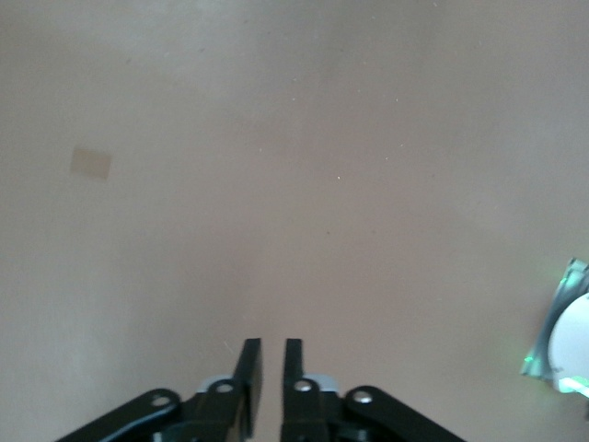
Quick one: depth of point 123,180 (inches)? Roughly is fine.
13 in, roughly.

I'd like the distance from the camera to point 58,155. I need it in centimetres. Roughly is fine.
Looks like 31 cm.

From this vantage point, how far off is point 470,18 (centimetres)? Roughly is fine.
Approximately 41 cm.

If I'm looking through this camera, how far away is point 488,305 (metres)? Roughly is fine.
Maybe 0.50 m.

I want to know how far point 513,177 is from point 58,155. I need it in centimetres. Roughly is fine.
Just about 52 cm.

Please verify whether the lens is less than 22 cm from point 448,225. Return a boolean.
False

